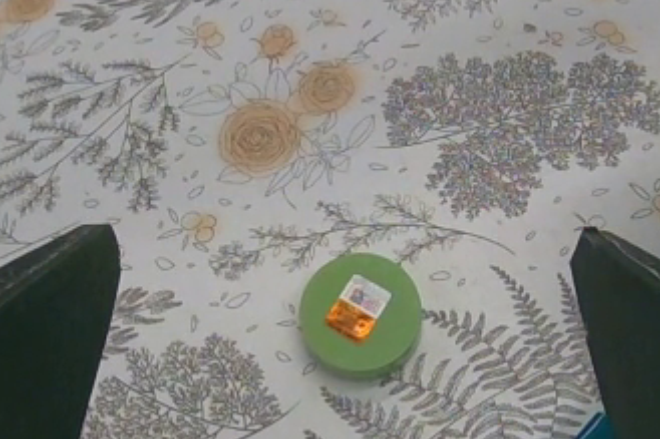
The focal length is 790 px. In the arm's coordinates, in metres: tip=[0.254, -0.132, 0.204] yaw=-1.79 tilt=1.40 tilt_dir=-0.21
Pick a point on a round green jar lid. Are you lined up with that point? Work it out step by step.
Round green jar lid: pixel (366, 357)
Where the gripper would land if lowered straight down: (374, 435)
Gap right in the picture ≈ -0.003 m
Gap up in the picture ≈ 0.026 m
Picture right, in the arm's axes = (cos(yaw), sin(yaw)) = (cos(-1.79), sin(-1.79)) = (-0.217, -0.976)
Picture up, in the arm's axes = (-sin(yaw), cos(yaw)) = (0.976, -0.217)
Move = gap right × picture right + gap up × picture up = -0.003 × (-0.217, -0.976) + 0.026 × (0.976, -0.217) = (0.026, -0.003) m
Goal = tip + move = (0.254, -0.132) + (0.026, -0.003) = (0.280, -0.135) m
Length of the move = √(0.026² + (-0.003)²) = 0.026 m
Lined up (within 0.02 m)? 0.026 ≥ 0.02, so no
